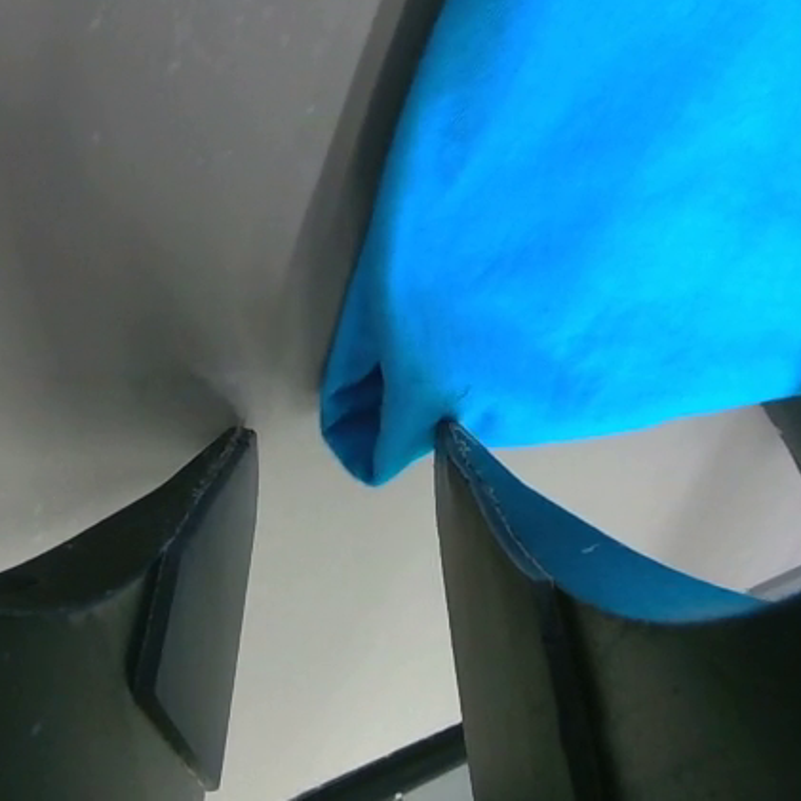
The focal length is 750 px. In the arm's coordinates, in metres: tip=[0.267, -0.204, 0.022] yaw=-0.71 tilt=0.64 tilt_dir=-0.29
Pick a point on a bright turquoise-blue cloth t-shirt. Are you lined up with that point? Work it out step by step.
Bright turquoise-blue cloth t-shirt: at (632, 174)
Spot straight below the gripper: (325, 424)
Error right in the picture ≈ 0.070 m
Error up in the picture ≈ 0.042 m
Picture right, in the arm's axes = (cos(yaw), sin(yaw)) = (cos(-0.71), sin(-0.71)) = (0.758, -0.652)
Picture up, in the arm's axes = (-sin(yaw), cos(yaw)) = (0.652, 0.758)
Move = error right × picture right + error up × picture up = 0.070 × (0.758, -0.652) + 0.042 × (0.652, 0.758) = (0.080, -0.014) m
New position = tip + move = (0.267, -0.204) + (0.080, -0.014) = (0.347, -0.218) m
Distance to move = √(0.080² + (-0.014)²) = 0.081 m
Lined up (within 0.02 m)? 0.081 ≥ 0.02, so no
